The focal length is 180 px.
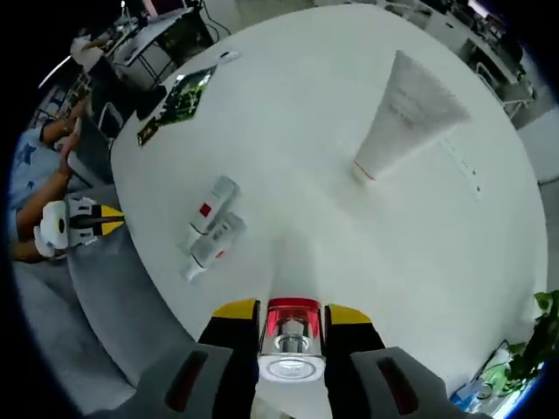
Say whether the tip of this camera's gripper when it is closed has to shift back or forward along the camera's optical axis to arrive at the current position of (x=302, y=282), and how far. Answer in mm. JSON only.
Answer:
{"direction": "forward", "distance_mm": 109}

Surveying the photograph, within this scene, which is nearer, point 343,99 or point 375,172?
point 375,172

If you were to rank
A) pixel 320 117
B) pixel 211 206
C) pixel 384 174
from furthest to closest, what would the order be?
pixel 320 117
pixel 211 206
pixel 384 174

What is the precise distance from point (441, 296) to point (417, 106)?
303 mm

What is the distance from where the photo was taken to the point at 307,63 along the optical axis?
0.269m

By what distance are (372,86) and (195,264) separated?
0.419 meters

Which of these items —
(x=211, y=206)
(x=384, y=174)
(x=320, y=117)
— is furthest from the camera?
(x=320, y=117)

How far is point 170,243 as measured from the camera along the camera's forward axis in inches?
9.99

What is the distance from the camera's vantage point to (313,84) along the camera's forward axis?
262 millimetres

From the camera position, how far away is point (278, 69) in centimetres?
27.1

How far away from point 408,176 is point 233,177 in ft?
0.865

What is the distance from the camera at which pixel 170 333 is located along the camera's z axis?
23.1cm

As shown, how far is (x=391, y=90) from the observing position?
9.1 centimetres

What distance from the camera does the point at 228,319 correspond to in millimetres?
77

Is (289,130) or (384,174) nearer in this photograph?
(384,174)

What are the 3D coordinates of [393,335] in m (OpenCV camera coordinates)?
(0.165, 0.188, 0.220)

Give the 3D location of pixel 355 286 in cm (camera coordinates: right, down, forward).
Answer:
(8.8, 9.3, 23.2)

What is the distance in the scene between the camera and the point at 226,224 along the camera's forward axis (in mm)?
218

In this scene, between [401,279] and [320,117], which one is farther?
[320,117]

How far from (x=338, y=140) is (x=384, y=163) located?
0.354ft

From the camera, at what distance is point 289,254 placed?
24.1cm

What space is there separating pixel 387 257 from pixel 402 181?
4.58 inches

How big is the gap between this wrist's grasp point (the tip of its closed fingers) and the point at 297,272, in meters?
0.112

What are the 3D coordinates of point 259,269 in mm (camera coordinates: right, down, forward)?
(-42, 68, 242)

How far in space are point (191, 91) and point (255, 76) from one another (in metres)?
0.140

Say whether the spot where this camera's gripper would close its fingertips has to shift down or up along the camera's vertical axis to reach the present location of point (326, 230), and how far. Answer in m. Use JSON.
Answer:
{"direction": "up", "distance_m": 0.040}

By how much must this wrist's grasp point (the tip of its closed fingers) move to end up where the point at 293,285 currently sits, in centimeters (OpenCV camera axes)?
(-0.7, 3.3, 11.0)
